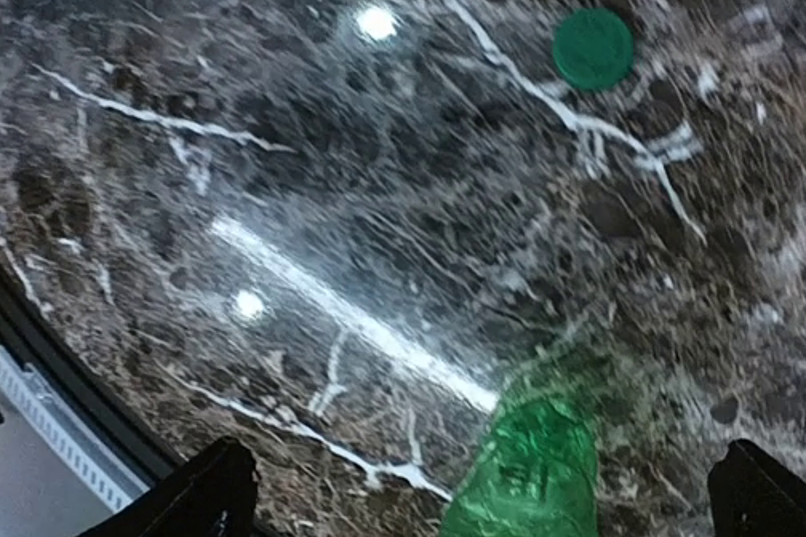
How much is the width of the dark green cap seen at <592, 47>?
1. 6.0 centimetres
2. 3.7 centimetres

2.

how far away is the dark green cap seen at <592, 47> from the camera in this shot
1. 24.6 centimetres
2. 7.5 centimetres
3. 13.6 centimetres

1.

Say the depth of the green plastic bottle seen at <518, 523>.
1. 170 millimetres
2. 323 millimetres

1.

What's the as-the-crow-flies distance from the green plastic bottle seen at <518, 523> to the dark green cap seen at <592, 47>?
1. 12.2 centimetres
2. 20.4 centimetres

2.

